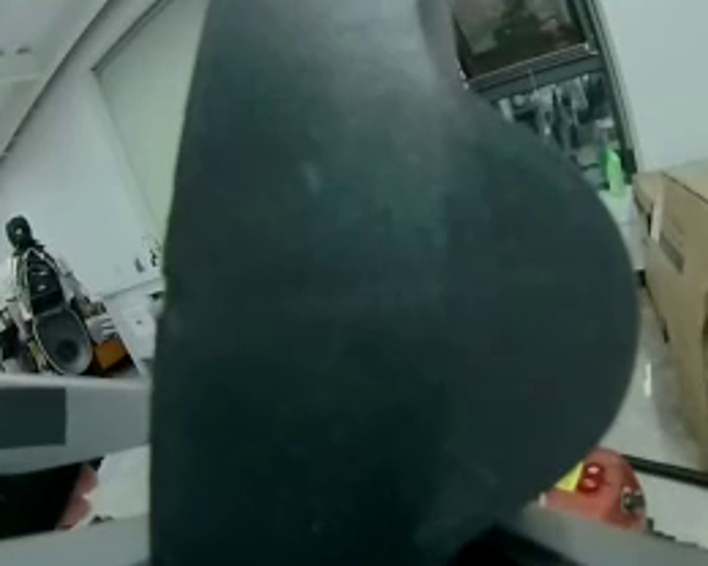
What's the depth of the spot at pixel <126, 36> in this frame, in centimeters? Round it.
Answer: ~258 centimeters.
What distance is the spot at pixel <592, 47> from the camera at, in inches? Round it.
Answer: ~62 inches.
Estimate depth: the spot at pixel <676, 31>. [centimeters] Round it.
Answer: ~118 centimeters.
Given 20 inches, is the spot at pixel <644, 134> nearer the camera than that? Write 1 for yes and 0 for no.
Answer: 0
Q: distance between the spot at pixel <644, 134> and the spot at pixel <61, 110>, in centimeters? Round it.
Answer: ~417 centimeters.
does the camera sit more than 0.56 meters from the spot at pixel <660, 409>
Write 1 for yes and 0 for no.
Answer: 1
